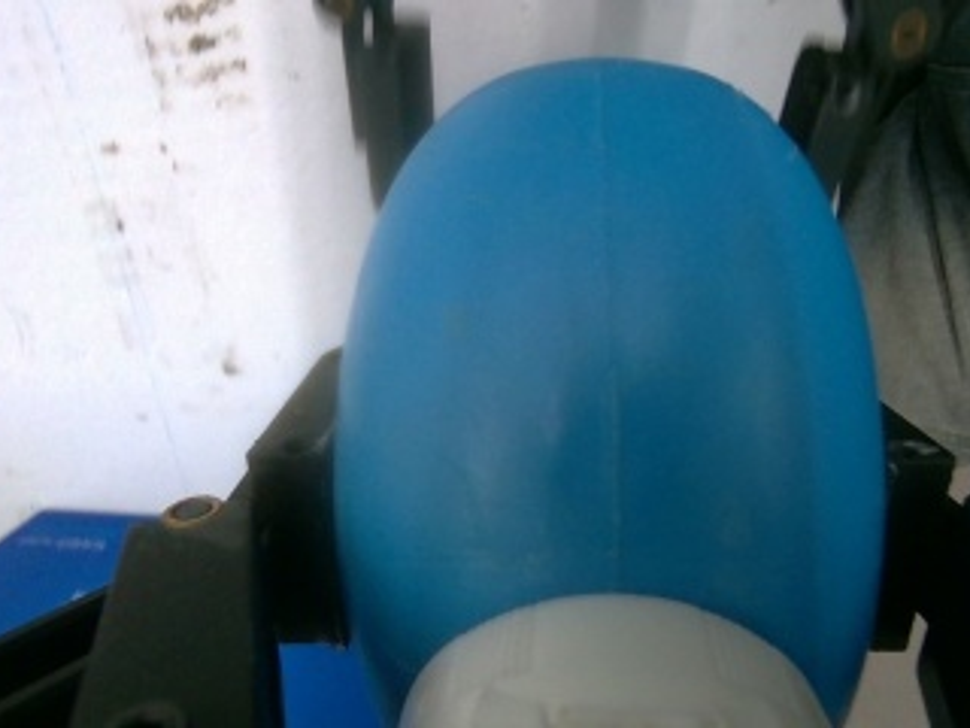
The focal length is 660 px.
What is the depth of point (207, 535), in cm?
6.9
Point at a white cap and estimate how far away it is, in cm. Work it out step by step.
Pixel: (613, 659)
Endpoints: (431, 661), (789, 661)
Apparent size = 789 - 431 = 358 px
Physical size: about 3.3 cm
Distance = focal length * physical size / apparent size = 660 * 3.3 / 358 = 6.1 cm
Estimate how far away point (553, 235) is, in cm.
7.0
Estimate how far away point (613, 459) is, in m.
0.065
